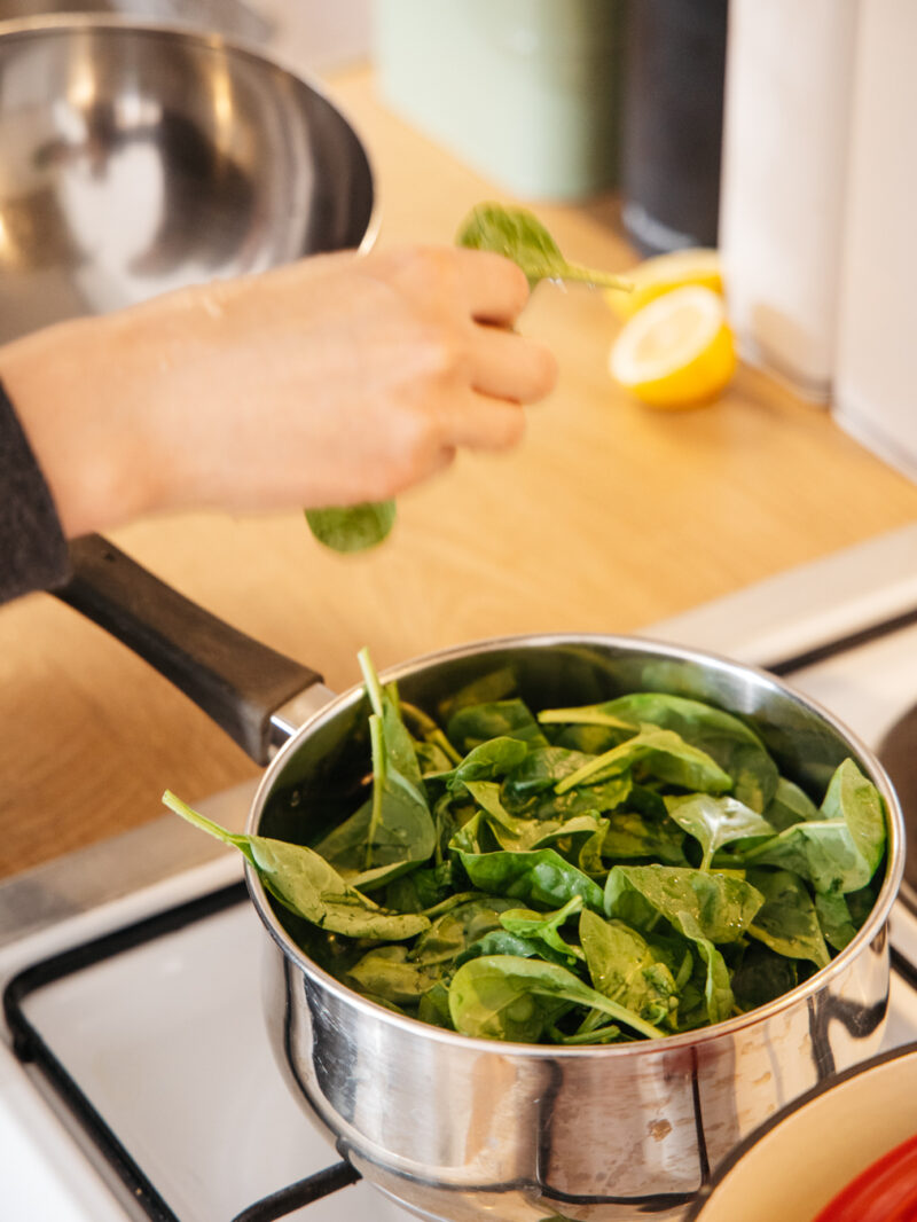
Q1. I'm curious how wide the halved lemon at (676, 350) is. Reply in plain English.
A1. The halved lemon at (676, 350) measures 5 cm across.

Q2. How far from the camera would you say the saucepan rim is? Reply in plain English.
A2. The saucepan rim has a depth from the camera of 53 cm.

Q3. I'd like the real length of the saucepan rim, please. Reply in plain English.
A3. The actual length of the saucepan rim is close to 17 cm.

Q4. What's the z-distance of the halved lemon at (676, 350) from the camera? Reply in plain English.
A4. In this image, the depth of the halved lemon at (676, 350) is roughly 95 cm.

